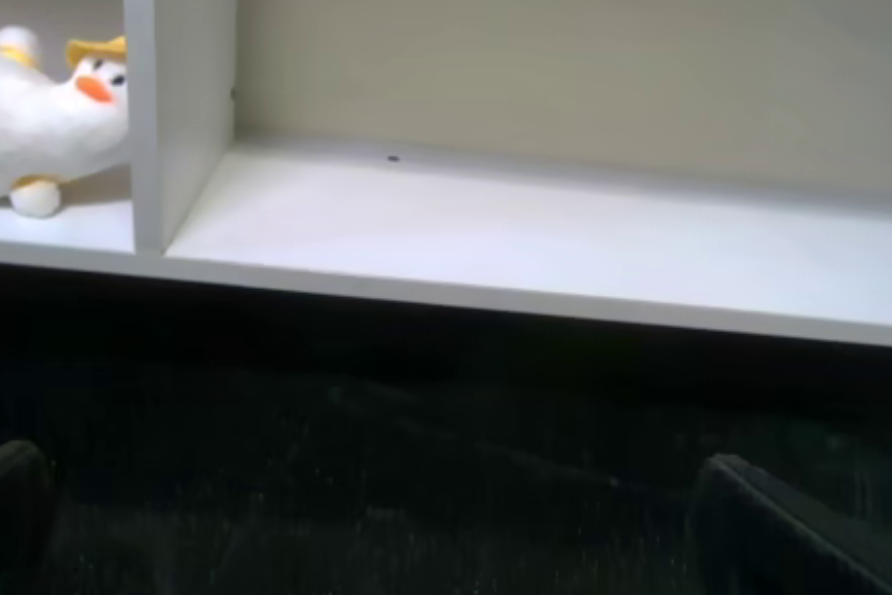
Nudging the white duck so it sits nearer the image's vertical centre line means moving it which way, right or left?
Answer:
Right
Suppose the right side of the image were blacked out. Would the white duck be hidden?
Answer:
No
